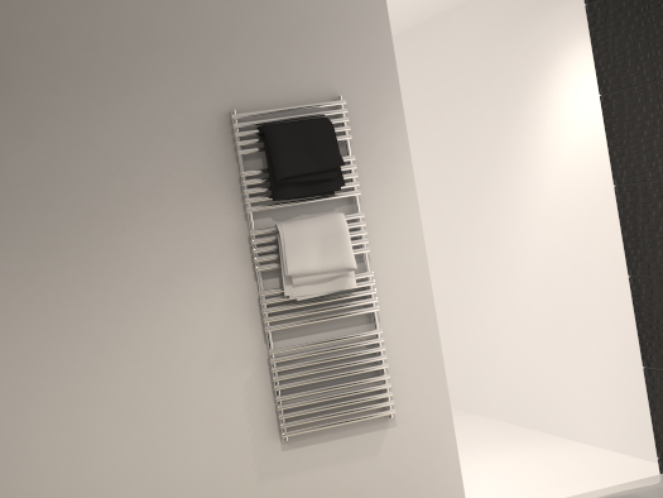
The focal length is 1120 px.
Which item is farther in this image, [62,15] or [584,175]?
[584,175]

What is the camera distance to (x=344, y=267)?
4.33 meters

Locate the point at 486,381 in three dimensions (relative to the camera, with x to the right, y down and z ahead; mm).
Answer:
(963, 823, 7162)

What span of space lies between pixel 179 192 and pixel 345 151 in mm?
695

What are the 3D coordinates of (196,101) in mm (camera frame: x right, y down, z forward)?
(-518, -565, 4255)

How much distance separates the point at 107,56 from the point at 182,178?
541 millimetres

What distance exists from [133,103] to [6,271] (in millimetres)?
787

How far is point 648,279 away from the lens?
135 inches

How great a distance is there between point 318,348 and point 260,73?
1.10 meters

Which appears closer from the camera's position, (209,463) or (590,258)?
(209,463)

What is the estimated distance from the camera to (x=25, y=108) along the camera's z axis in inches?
159

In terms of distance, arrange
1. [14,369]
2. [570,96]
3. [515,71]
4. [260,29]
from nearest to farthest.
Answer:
[14,369] → [260,29] → [570,96] → [515,71]

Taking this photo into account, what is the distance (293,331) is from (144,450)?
73 centimetres

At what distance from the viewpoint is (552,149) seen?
19.7 ft

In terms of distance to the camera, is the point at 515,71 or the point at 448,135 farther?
the point at 448,135

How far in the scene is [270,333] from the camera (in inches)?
170

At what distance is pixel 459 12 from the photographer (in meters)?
6.70

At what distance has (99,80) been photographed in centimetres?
413

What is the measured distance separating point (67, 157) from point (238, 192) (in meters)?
0.67

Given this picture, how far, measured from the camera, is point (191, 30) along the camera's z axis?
4.25 meters

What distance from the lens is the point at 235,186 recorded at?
14.1 feet

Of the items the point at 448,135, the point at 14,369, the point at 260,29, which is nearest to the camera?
the point at 14,369

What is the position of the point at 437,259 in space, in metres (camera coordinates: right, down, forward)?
(0.70, 0.07, 7.53)
